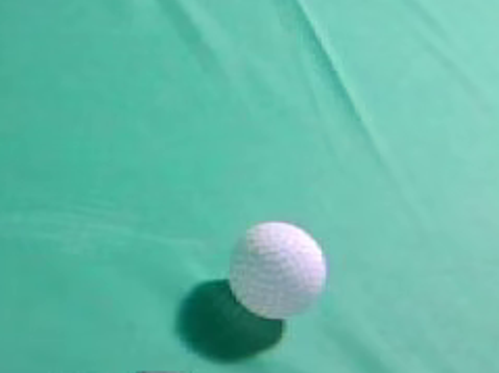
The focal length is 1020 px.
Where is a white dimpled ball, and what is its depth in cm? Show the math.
Position in the image: (276, 274)
Opposite edges: (242, 304), (310, 236)
Span in the image = √((310 − 242)² + (304 − 236)²) = 96 px
Physical span ≈ 3.9 cm
Depth = focal length × physical span ÷ span in the image = 1020 × 3.9 ÷ 96 = 41.4 cm
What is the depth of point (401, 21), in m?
0.694
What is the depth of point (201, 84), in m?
0.560
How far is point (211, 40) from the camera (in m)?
0.601
